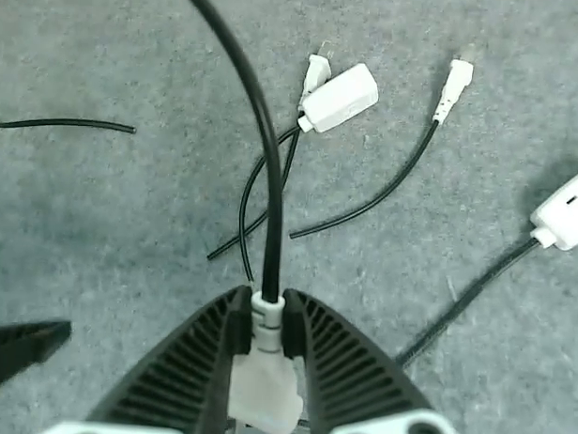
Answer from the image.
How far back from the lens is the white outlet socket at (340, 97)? About 10.7 in
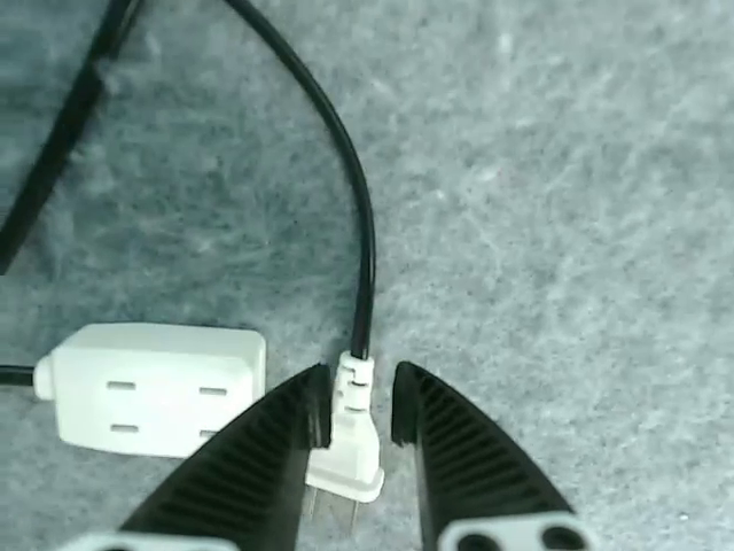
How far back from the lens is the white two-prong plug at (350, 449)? About 5.4 in
